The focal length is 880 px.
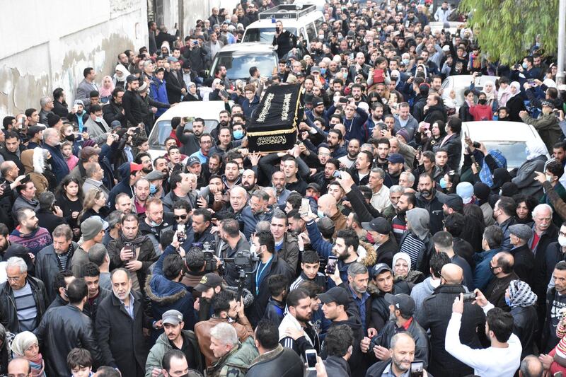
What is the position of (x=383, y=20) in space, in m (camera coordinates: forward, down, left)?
(31.75, -6.07, -3.62)

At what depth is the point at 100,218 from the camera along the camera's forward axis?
362 inches

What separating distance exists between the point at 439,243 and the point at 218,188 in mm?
3201

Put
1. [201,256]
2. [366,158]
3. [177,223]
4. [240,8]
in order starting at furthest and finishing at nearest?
[240,8], [366,158], [177,223], [201,256]

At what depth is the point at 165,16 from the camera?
28.2 m

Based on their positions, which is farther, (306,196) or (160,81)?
(160,81)

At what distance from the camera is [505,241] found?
9352 millimetres

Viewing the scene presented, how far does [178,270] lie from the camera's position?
7.73m

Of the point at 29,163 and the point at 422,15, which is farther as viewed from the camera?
the point at 422,15

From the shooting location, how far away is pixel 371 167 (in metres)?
11.8

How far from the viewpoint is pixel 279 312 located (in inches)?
295

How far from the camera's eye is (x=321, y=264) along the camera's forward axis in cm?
862

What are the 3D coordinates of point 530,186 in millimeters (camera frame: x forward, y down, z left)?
(11180, -27, -3159)

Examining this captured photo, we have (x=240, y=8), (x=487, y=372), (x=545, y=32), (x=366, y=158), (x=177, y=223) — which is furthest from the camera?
(x=240, y=8)

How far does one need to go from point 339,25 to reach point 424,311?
830 inches

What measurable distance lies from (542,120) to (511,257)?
6.27 m

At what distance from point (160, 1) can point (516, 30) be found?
45.1 ft

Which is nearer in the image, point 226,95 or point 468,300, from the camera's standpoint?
point 468,300

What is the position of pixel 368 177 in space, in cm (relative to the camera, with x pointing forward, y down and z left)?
(1130, -14, -110)

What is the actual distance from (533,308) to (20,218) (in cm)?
506

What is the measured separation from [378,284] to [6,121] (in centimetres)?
708

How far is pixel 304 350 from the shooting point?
6.77 m

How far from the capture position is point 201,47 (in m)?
23.8
